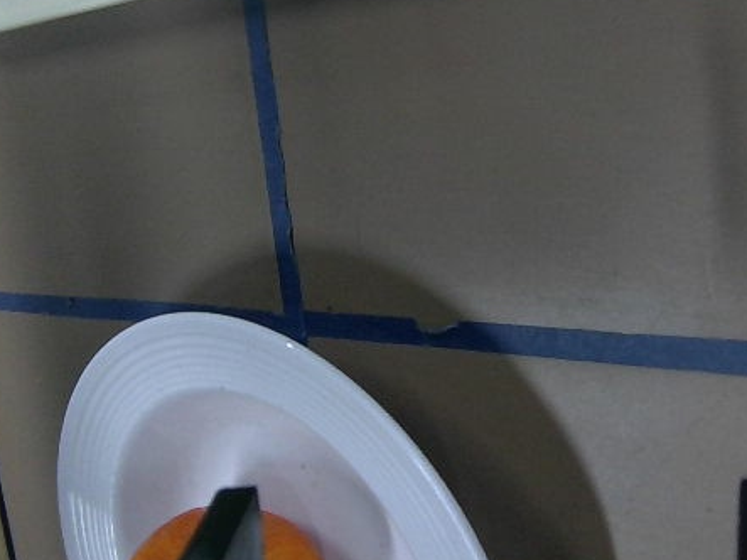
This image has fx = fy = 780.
Tell me the distance from the viewpoint to the round plate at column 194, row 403. Use inches. Digits only.
Answer:
11.5
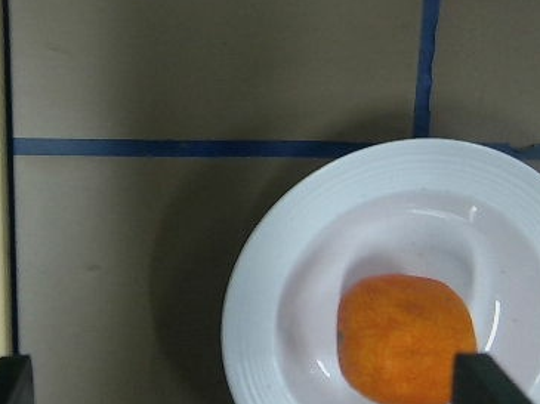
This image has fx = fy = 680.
Tell me the distance from the viewpoint to the round plate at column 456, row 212. Use inches. Digits only.
Answer:
15.8
